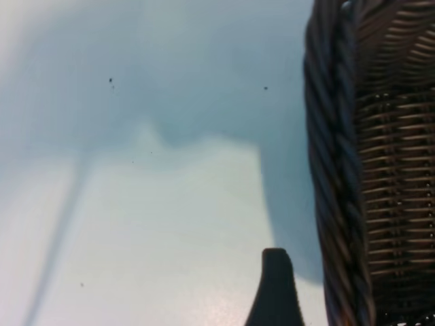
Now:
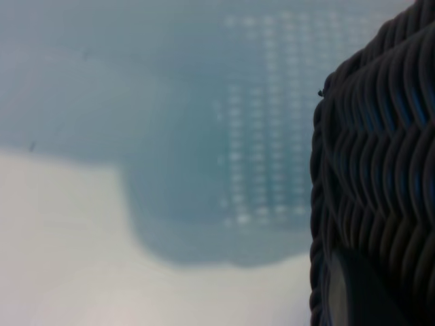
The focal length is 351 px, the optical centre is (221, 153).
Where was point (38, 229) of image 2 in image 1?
[215, 190]
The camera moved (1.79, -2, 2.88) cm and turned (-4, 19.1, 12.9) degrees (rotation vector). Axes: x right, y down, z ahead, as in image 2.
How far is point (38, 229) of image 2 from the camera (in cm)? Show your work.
In image 1: (215, 190)
Lens distortion: small
Corrected for the turn = (215, 190) rotated by (4, -19.1, -12.9) degrees = (100, 181)
Parallax in x = 100 − 38 = 62 px
Pixels from centre = 100 − 221 = -121 px
Depth = (focal length × move right − pixels from centre × move ahead) / parallax = (351 × 1.79 − (-121) × 2.88) / 62 = (628.29 − (-348.48)) / 62 = 976.77 / 62 = 15.8 cm
